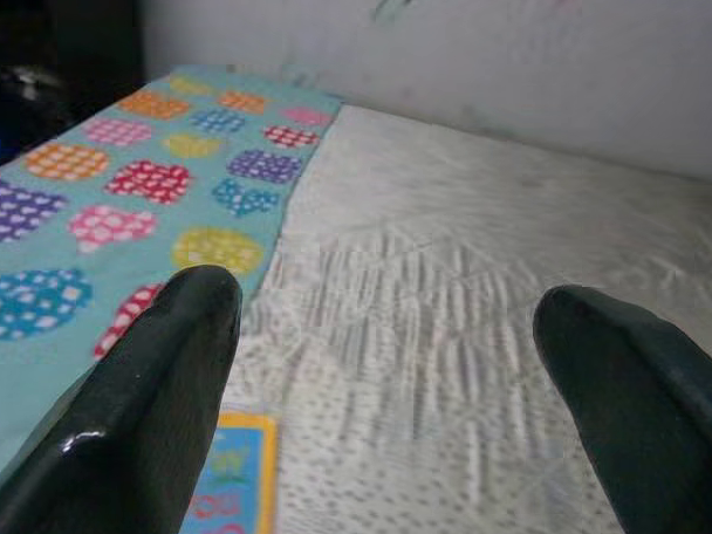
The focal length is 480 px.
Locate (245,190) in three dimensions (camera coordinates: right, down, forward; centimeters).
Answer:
(-20.0, -13.9, 87.5)

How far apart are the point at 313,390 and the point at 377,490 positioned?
132 millimetres

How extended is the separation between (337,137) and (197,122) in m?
0.324

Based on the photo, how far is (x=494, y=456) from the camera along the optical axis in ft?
1.672

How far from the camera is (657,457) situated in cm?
6.6

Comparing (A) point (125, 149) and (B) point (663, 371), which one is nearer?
(B) point (663, 371)

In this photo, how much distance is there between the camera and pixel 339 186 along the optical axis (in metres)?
0.959

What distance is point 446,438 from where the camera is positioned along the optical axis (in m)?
0.518

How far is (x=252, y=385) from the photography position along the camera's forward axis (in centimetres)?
53.7

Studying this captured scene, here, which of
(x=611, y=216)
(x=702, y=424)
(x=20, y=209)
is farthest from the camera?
(x=611, y=216)

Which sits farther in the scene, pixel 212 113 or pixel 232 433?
pixel 212 113

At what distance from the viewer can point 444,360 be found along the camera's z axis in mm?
616

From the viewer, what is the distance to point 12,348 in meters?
0.514

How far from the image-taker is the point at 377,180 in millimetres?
1012

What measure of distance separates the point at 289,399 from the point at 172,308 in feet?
1.547

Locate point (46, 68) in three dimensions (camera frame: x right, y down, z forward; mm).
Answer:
(-704, -452, 1102)

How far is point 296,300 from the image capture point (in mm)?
661

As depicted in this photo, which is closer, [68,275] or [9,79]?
[68,275]

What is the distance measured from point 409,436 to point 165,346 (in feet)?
1.586

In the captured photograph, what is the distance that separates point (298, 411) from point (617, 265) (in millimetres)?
704

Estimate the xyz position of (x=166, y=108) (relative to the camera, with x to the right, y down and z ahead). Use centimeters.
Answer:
(-42.8, -36.0, 109.3)

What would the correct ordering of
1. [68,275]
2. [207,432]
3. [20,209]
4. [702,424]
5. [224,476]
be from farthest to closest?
[20,209]
[68,275]
[224,476]
[207,432]
[702,424]

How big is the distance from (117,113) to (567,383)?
1.139 meters
